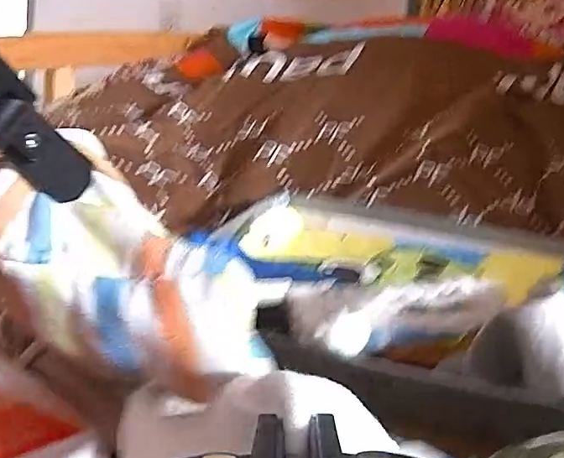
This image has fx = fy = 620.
What's the camera depth reading for the surface at 416,356? -> 14.0 inches.
Give the depth of the surface at 437,192 relative to the camera. -> 24.5 inches.
What's the depth to the surface at 524,231? -> 22.9 inches.
Estimate how far the surface at 295,18 lies from the surface at 125,23 in the physical scene. -> 18.0 inches.
how about the surface at 125,23, is it farther than 30 inches from the camera
Reply YES or NO. -> YES.
what is distance of the surface at 397,223 to the camera -> 22.4 inches.
